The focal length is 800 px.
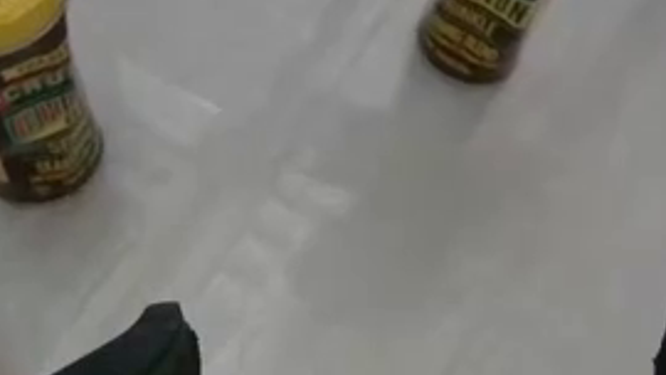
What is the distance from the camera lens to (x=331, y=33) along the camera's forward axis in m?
0.37

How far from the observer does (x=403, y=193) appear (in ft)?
1.11

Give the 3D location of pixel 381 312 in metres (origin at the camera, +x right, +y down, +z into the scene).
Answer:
(0.019, 0.049, 0.314)

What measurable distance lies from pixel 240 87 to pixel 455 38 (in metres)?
0.10

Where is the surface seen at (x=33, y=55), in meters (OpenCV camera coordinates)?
(-0.089, -0.039, 0.240)

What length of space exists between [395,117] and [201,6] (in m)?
0.10

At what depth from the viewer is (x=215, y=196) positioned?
327mm

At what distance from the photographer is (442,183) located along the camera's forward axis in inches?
13.57

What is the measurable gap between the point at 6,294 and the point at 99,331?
0.04m

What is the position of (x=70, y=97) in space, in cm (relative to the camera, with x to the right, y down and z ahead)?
(-8.9, -3.0, 27.3)

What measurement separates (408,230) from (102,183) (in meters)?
0.12

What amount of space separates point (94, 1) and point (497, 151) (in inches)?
7.56

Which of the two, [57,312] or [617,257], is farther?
[617,257]

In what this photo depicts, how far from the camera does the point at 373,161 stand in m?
0.34

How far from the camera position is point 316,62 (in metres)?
0.36

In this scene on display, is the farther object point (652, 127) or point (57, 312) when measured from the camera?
point (652, 127)

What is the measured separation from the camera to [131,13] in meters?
0.36

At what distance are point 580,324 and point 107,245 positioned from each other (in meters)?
0.19

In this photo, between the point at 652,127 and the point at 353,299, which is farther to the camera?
the point at 652,127

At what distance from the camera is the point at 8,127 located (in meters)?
0.26

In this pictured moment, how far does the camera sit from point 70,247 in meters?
0.31
